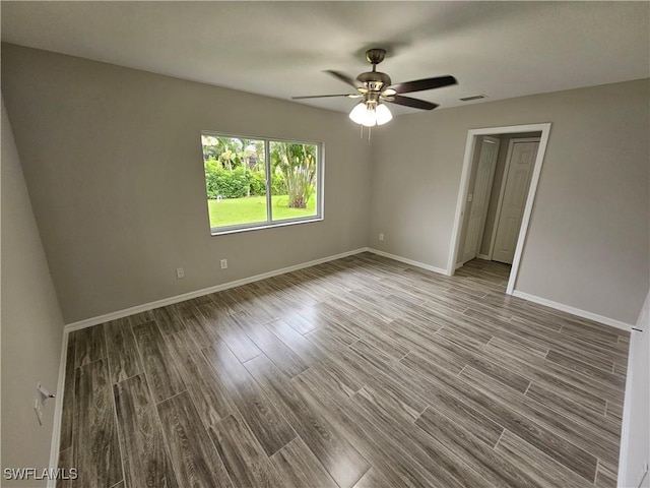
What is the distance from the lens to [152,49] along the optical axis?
6.76ft

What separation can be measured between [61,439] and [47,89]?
2.58 meters

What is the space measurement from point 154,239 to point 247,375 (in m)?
1.84

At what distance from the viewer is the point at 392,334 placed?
104 inches

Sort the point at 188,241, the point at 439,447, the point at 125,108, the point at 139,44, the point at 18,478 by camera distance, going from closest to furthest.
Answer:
1. the point at 18,478
2. the point at 439,447
3. the point at 139,44
4. the point at 125,108
5. the point at 188,241

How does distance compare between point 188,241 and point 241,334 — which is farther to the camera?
point 188,241

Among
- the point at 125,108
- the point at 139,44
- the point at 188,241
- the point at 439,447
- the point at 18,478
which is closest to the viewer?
the point at 18,478

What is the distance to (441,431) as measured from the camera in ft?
5.52

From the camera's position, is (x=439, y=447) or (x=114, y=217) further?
(x=114, y=217)

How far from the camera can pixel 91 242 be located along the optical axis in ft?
8.30

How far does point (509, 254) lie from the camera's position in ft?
15.6

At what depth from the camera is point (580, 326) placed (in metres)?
2.88

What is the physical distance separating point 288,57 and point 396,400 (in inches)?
111

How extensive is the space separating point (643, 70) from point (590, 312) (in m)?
2.42

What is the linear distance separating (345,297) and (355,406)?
1.63 metres

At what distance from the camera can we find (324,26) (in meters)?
1.70

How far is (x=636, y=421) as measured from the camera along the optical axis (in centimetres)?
154

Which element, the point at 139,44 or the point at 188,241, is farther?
the point at 188,241

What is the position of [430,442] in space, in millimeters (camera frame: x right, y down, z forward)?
(647, 1221, 1614)

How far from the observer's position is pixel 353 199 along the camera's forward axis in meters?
4.82

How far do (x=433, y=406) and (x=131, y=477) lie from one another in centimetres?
186

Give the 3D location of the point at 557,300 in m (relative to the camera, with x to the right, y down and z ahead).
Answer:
(2.87, 0.70, 3.24)

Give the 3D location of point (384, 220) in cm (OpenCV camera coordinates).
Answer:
(112, -45, 493)
